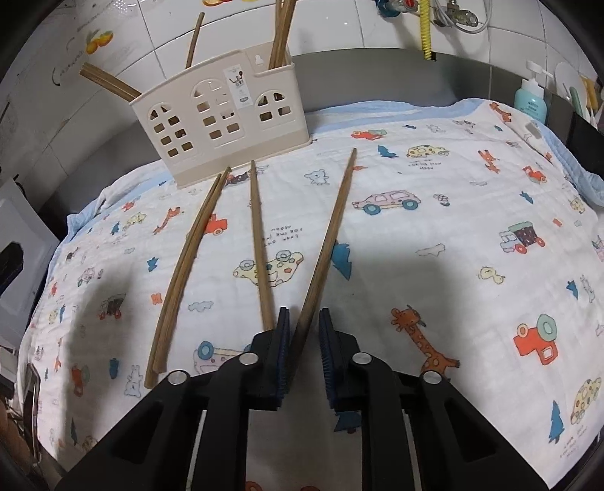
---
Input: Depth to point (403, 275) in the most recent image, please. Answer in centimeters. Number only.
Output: 13.3
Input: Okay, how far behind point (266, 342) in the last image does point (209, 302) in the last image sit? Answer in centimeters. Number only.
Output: 6.3
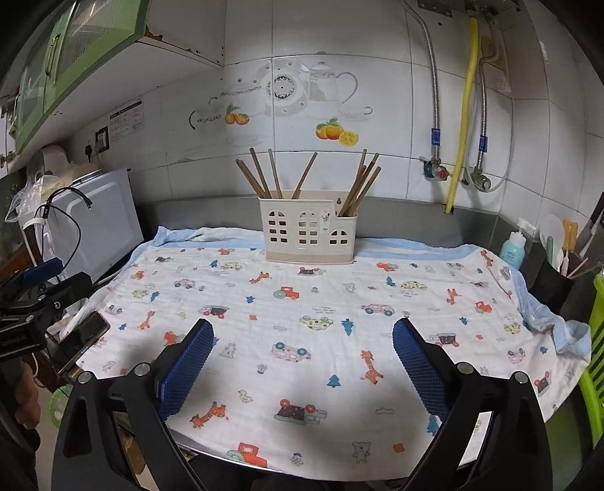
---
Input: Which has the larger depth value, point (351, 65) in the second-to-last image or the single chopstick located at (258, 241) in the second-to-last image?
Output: point (351, 65) in the second-to-last image
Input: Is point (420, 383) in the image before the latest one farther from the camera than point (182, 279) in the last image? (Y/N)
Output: N.
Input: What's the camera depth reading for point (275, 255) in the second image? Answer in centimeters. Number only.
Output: 50.3
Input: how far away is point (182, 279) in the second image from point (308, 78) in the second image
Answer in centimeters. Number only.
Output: 53.1
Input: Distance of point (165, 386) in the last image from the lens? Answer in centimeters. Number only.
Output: 6.2
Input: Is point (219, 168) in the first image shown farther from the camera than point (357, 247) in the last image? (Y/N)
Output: N.
